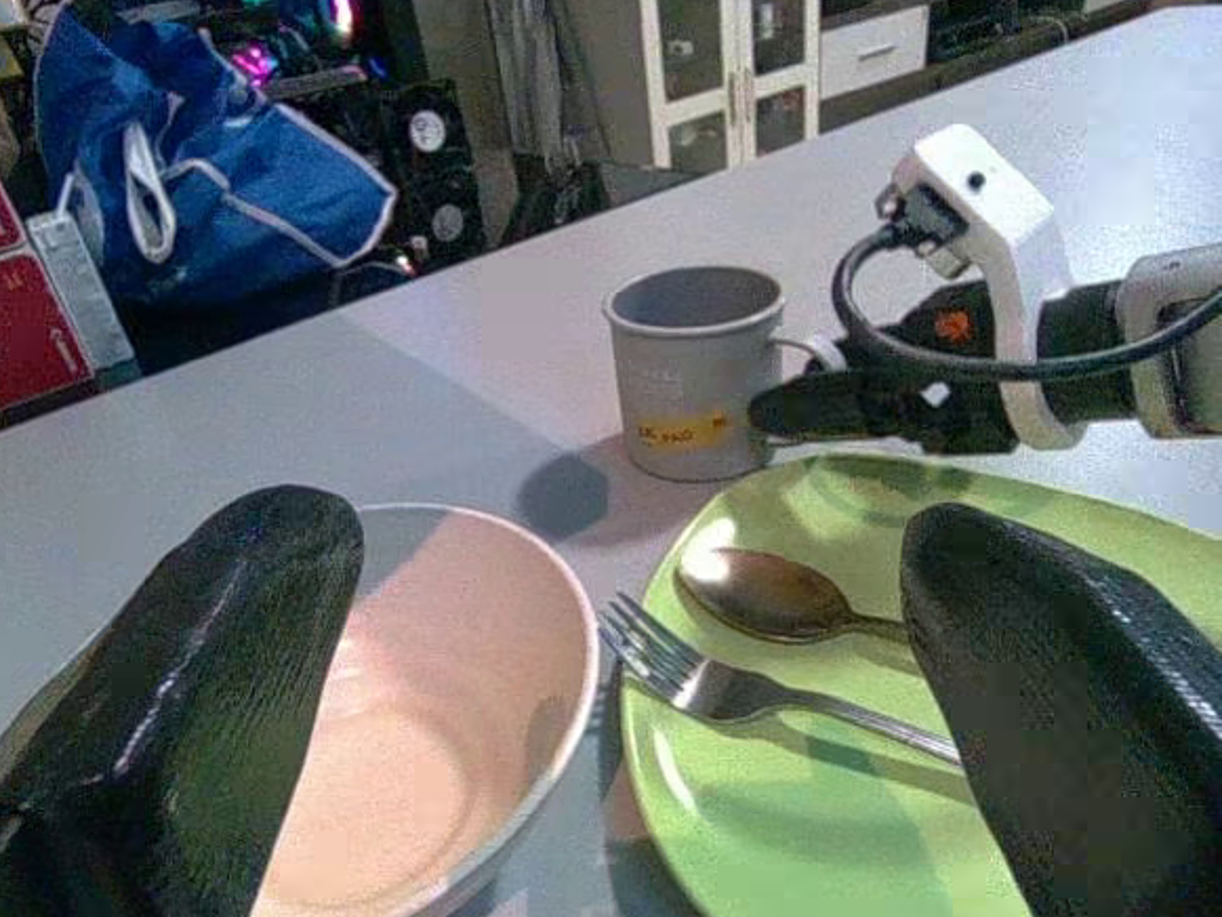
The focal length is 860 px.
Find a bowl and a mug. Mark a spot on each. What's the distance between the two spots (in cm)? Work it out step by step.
Bowl: at (457, 693), depth ≈ 28.1 cm
Mug: at (701, 360), depth ≈ 35.7 cm
Difference across the image ≈ 15.0 cm
Depth difference = 35.7 − 28.1 = 7.6 cm
Straight-line distance = √(difference across the image² + depth difference²) = √(15.0² + 7.6²) = 16.8 cm
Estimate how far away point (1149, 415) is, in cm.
26.4
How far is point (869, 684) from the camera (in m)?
0.281
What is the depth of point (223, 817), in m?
0.069
